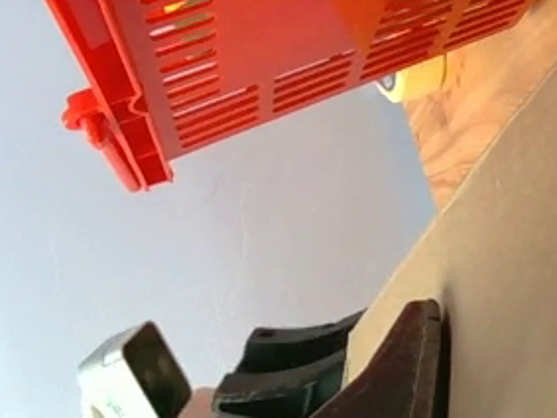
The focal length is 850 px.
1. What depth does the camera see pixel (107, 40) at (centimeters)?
29.9
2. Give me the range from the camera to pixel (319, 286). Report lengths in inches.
32.8
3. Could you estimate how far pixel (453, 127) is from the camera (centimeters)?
67.8
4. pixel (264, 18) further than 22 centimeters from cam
yes
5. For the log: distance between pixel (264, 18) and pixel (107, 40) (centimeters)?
6.4
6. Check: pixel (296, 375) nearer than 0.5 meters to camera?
yes
